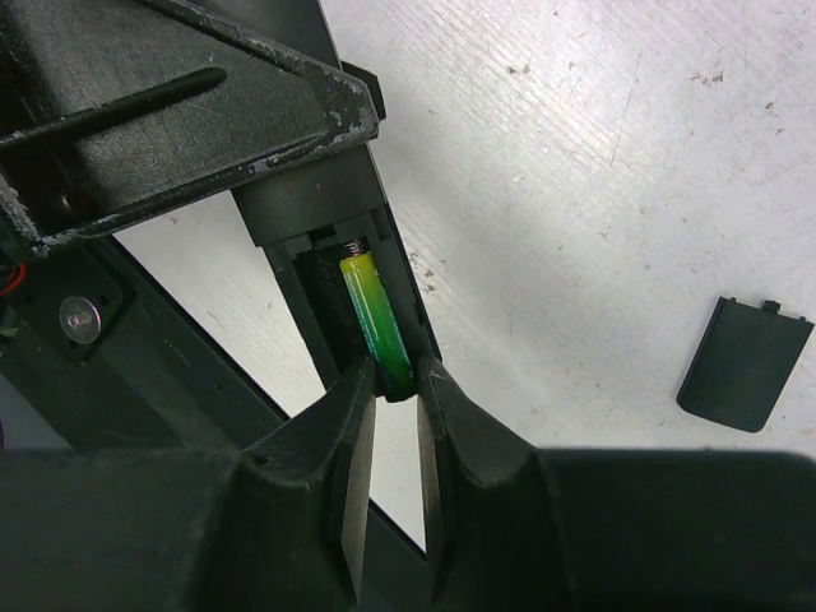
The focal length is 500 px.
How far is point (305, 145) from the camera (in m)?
0.12
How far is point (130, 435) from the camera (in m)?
0.32
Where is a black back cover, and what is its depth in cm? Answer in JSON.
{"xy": [743, 364], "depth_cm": 22.4}
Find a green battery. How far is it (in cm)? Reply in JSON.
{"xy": [372, 315], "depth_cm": 14.1}
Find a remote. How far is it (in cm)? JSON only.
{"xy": [319, 204], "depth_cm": 13.0}
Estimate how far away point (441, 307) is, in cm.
25.8
